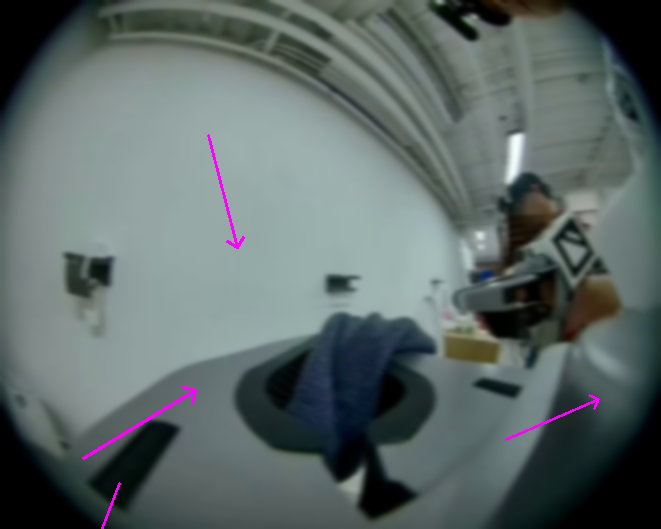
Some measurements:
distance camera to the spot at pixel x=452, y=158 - 183.8 centimeters
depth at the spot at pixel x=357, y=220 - 103.5 centimeters
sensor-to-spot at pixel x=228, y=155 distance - 54.8 centimeters
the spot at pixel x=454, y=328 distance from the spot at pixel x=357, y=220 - 126.8 centimeters
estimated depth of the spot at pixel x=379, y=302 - 111.6 centimeters
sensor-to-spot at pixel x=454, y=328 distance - 109.6 centimeters
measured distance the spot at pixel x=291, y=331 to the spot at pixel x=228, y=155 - 87.5 centimeters
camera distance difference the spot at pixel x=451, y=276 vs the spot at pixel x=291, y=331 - 206.3 centimeters
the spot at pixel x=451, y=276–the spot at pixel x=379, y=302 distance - 269.0 centimeters
